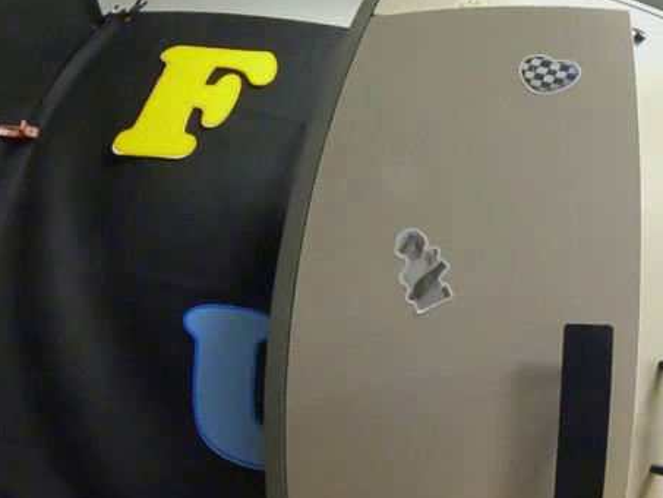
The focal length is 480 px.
How far from the camera would you say the surface at (242,412) is? Roughly 0.734 m.
Give me the range from the camera to the surface at (224,113). Roughly 0.870 m.
How much larger is the depth of the surface at (198,299) than that of the surface at (319,191)? Roughly 0.430 m.
depth from camera for the surface at (138,210) Roughly 0.810 m.
Could you estimate how far the surface at (319,72) is from the camera? Roughly 0.911 m.
So how far away from us is the surface at (169,419) in this picture? Roughly 0.724 m.
Tell me the distance between the surface at (242,412) and the surface at (319,72). Roughly 0.722 m.
